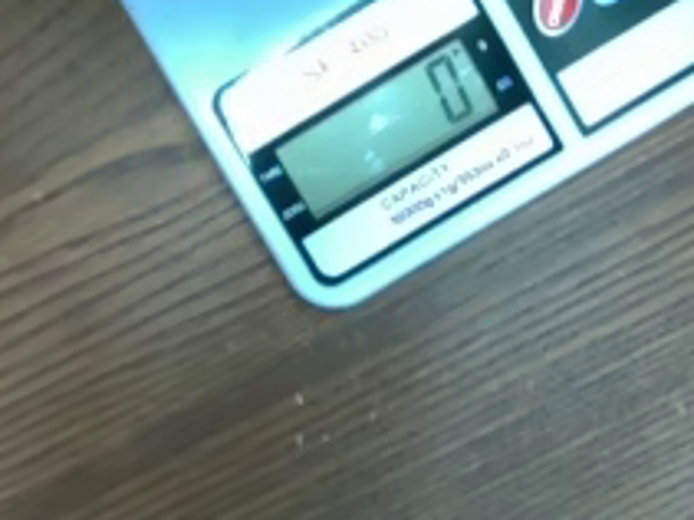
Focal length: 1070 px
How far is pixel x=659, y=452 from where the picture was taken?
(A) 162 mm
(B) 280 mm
B

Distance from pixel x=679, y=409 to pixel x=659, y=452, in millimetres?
12 mm.

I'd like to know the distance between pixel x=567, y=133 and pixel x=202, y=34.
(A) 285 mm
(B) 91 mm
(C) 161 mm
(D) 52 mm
B

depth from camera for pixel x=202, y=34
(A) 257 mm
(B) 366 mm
A

